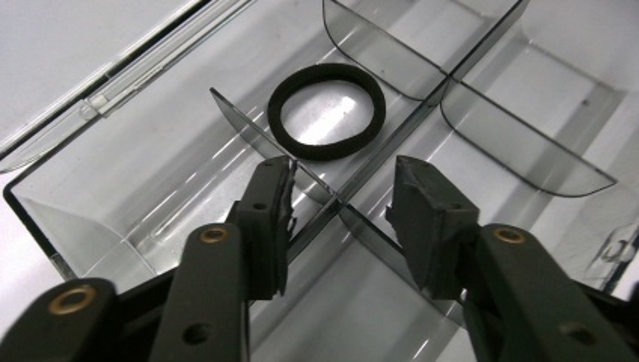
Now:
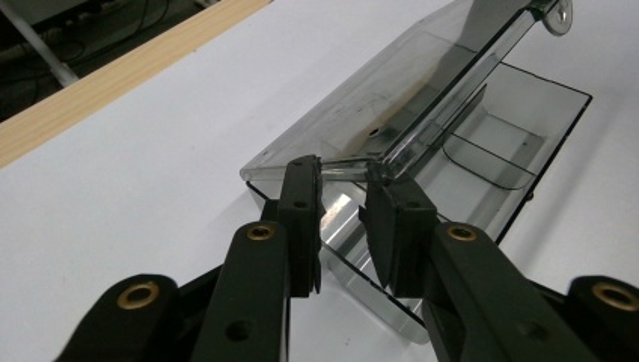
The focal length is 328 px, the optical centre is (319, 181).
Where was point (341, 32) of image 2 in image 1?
out of view
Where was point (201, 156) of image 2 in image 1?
[20, 103]
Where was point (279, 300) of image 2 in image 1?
on the gripper
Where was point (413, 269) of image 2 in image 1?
on the gripper
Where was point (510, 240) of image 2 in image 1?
hidden
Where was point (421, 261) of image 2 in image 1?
on the gripper
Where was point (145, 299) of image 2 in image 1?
on the gripper
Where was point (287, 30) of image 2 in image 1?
out of view
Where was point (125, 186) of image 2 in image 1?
out of view
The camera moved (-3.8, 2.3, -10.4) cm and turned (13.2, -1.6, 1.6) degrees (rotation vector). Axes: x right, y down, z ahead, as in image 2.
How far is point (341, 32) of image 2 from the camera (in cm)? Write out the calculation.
Same point in image 1: out of view, so can't triangulate
Depth ~ 33.7 cm
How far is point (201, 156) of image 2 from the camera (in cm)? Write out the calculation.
Same point in image 1: (20, 103)
Lens distortion: small
Without the rotation = (20, 103) rotated by (-13.2, 1.6, -1.6) degrees = (42, 189)
Parallax in x = 42 - 201 = -159 px
Pixels from centre = 42 - 319 = -277 px
Depth = (focal length * move right - pixels from centre * move ahead) / parallax = (328 * (-3.8) - (-277) * (-10.4)) / (-159) = (-1246.4 - 2880.8) / (-159) = -4127.2 / (-159) = 26.0 cm
